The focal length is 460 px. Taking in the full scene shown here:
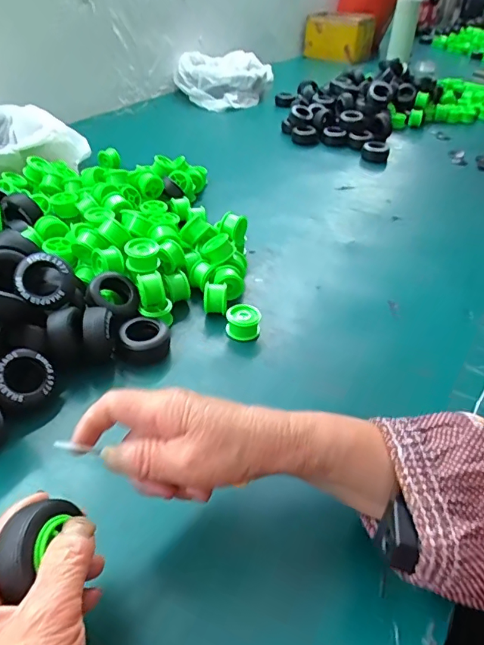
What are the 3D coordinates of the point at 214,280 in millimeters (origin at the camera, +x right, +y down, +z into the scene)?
(-29, -46, 503)

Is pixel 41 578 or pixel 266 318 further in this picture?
pixel 266 318

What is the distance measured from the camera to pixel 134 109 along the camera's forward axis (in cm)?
110.4

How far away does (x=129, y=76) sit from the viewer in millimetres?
1091

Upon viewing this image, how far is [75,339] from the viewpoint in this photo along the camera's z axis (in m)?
0.402

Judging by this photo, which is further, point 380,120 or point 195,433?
point 380,120

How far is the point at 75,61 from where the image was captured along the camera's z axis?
1.091 meters

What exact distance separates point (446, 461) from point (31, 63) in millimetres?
1416

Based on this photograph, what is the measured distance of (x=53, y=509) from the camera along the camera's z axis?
0.247 meters

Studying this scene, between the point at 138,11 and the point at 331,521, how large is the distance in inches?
47.33

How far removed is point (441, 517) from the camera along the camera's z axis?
0.247m

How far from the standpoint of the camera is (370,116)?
101.6 cm

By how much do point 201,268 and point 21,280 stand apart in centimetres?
18.6

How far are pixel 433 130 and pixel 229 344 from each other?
2.959 ft

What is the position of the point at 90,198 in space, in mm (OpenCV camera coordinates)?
(-189, -155, 580)

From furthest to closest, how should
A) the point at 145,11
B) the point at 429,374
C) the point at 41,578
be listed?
the point at 145,11 → the point at 429,374 → the point at 41,578

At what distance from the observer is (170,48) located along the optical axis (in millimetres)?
1169

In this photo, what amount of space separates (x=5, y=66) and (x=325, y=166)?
976 mm

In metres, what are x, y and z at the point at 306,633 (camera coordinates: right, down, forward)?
(0.040, 0.194, 0.289)

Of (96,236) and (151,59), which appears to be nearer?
(96,236)

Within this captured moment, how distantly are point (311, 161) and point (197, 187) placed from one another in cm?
27.6

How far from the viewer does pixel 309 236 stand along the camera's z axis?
2.041 ft

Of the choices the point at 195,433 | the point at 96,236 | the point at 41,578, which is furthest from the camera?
the point at 96,236
